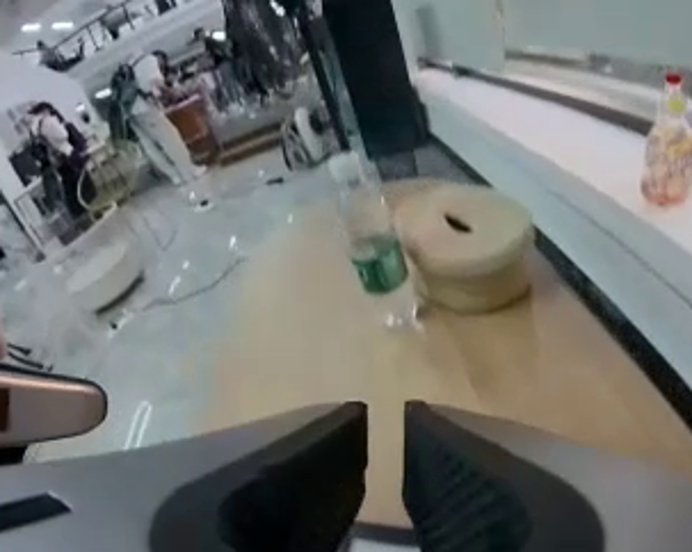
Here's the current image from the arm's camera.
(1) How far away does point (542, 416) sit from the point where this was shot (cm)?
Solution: Around 32.2 cm.
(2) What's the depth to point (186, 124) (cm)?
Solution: Point (186, 124) sits about 450.2 cm away.
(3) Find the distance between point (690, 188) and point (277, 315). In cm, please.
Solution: It's about 88.7 cm.
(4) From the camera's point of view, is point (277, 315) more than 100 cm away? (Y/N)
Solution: N
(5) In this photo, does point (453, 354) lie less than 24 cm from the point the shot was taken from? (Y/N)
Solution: N
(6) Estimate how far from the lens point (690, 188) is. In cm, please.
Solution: Roughly 51.3 cm.
